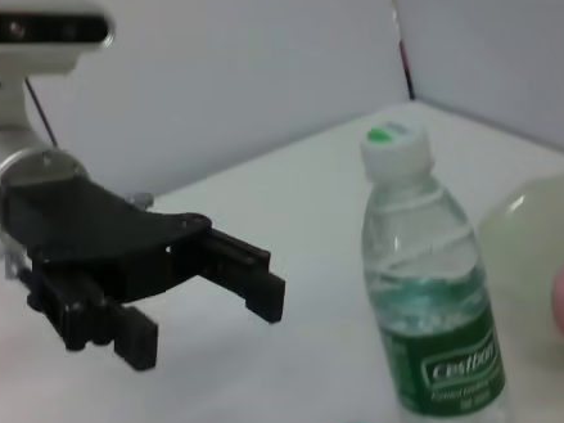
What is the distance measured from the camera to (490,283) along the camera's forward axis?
1.584 ft

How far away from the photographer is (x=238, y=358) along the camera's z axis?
537 mm

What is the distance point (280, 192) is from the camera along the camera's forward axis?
0.773 metres

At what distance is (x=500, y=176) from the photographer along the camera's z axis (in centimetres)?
68.2

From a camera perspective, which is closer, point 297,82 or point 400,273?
point 400,273

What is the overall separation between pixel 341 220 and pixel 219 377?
0.696ft

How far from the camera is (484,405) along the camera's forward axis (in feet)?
1.270

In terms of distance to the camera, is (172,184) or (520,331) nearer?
(520,331)

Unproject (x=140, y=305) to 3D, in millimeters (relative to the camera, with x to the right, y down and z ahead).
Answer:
(-115, 76, 639)

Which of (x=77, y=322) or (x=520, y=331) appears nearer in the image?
(x=77, y=322)

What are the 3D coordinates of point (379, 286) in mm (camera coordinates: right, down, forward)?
(45, 35, 361)

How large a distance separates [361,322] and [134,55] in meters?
0.422

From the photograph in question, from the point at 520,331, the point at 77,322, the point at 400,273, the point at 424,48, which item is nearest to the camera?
the point at 77,322

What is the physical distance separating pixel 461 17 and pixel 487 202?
21.8 cm

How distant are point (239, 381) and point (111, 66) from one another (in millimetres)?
422

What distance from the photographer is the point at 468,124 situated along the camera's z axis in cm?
81.0

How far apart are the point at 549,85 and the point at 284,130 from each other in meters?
0.321

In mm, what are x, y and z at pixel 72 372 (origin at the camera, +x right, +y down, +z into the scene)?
(-152, 117, 577)

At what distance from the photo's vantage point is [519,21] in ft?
2.233

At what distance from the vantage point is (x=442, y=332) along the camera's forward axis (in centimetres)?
36.0

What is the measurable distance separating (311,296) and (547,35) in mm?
301

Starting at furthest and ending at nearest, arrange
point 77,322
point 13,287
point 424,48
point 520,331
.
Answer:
point 424,48
point 13,287
point 520,331
point 77,322

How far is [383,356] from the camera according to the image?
496 millimetres
